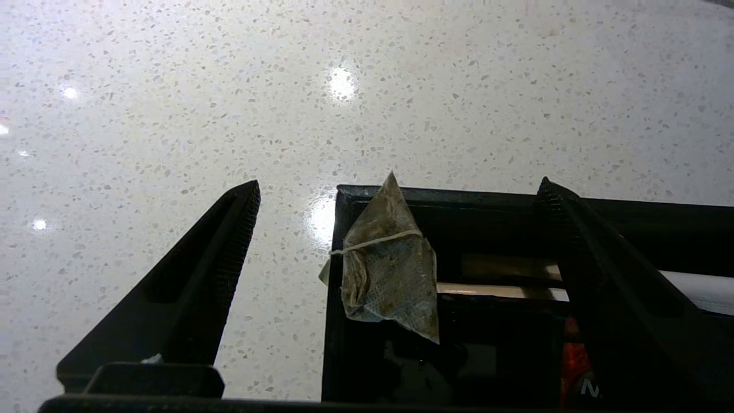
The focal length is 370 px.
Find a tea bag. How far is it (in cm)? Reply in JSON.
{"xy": [388, 279], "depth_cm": 11.5}
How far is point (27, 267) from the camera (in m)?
0.23
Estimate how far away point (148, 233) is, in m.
0.23
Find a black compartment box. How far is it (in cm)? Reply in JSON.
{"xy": [493, 365], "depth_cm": 19.3}
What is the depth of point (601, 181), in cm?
22.8
